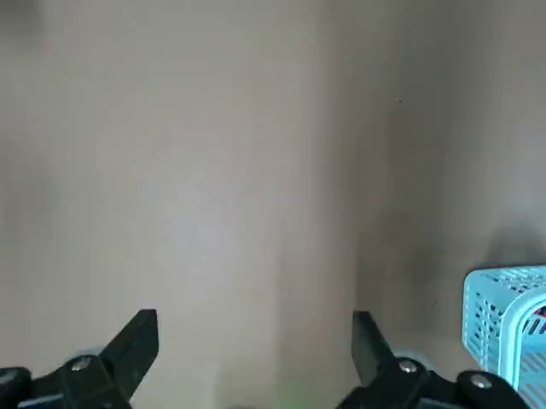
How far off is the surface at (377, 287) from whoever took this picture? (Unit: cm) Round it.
65 centimeters, roughly.
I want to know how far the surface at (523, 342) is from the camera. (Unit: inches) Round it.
Roughly 26 inches from the viewpoint.
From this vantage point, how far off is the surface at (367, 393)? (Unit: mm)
It's 79 millimeters away.
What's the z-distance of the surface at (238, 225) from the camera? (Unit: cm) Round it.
It's 63 centimeters away.
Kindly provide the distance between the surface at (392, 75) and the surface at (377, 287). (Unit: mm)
Roughly 396 millimeters.
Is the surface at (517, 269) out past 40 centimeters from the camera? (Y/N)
Y
